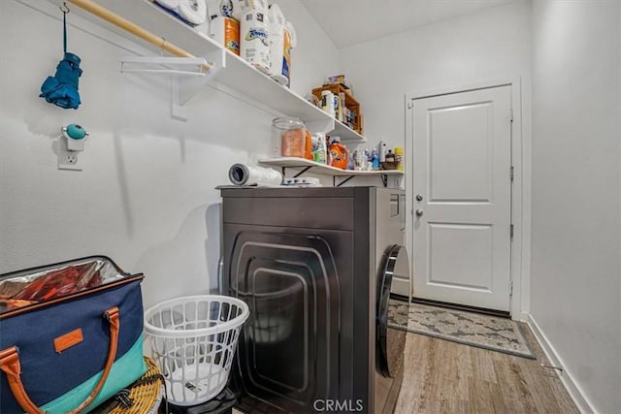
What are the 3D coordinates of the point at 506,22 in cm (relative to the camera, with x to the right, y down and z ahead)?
(170, -161, 238)

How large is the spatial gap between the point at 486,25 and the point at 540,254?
203cm

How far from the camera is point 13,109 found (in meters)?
0.77

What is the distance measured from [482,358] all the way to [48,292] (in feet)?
7.28

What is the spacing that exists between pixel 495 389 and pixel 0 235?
219cm

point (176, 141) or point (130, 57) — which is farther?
point (176, 141)

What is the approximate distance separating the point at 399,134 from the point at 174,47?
2306 mm

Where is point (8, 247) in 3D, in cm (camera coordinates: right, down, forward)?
(-85, 11, 77)

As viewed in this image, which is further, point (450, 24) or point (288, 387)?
point (450, 24)

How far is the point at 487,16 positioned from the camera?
2443 mm

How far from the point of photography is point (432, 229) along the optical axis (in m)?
2.68

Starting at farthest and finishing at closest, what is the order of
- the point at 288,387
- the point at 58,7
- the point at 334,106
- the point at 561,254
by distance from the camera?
the point at 334,106
the point at 561,254
the point at 288,387
the point at 58,7

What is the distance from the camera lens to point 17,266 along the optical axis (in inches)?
30.9

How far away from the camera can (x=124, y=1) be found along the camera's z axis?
881mm

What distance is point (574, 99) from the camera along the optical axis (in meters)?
1.46

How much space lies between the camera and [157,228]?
1.16m

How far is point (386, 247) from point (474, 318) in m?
1.90

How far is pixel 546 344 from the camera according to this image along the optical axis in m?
1.81

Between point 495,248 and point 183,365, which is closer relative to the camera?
point 183,365

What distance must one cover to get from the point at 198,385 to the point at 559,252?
2.06m

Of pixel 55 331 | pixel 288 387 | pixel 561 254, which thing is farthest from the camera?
pixel 561 254

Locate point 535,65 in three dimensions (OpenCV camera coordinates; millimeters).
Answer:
(1809, -1141, 2205)

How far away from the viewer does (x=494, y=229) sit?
2.45 meters
